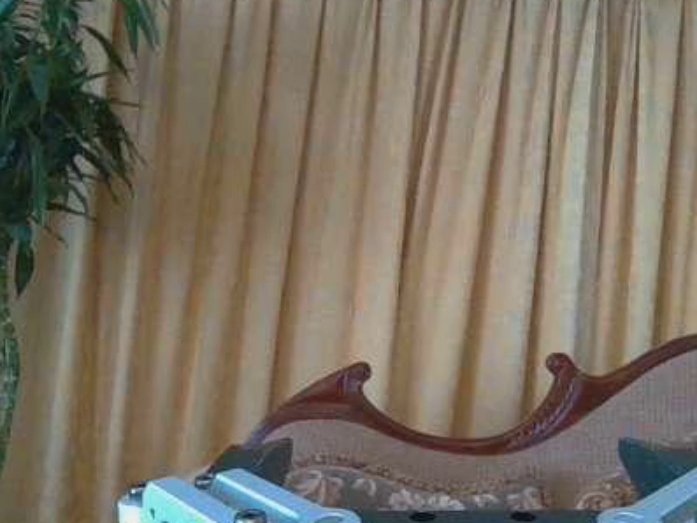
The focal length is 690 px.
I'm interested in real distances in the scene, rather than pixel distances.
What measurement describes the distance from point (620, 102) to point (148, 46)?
171.6 cm

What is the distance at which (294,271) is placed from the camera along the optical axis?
2.493 meters

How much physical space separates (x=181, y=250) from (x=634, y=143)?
5.502 feet

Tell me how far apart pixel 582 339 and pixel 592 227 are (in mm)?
407

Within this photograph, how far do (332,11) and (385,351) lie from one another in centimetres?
123.9

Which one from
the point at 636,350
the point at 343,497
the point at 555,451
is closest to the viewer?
the point at 343,497

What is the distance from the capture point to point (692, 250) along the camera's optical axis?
7.995 feet

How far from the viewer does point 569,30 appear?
2485mm

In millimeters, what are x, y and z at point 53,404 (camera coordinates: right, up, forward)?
(-1002, -493, 2460)

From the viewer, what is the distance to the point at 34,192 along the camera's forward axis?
176.3 cm

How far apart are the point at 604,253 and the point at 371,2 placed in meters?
1.244

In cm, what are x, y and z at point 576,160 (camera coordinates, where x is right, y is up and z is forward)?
(82.0, 36.3, 243.0)

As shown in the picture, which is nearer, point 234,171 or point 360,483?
point 360,483

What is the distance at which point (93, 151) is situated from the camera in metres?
2.150

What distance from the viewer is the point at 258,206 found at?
98.78 inches

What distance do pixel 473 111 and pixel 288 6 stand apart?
762 millimetres

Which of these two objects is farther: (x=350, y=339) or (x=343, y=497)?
(x=350, y=339)

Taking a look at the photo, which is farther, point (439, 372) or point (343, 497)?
point (439, 372)

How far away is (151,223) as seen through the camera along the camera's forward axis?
8.259ft

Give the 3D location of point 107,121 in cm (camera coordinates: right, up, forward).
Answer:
(-66.1, 38.5, 201.6)

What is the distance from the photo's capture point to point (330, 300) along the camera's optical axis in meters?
2.486

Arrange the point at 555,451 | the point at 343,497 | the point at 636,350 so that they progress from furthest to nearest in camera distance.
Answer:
1. the point at 636,350
2. the point at 555,451
3. the point at 343,497

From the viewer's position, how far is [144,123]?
254.5cm
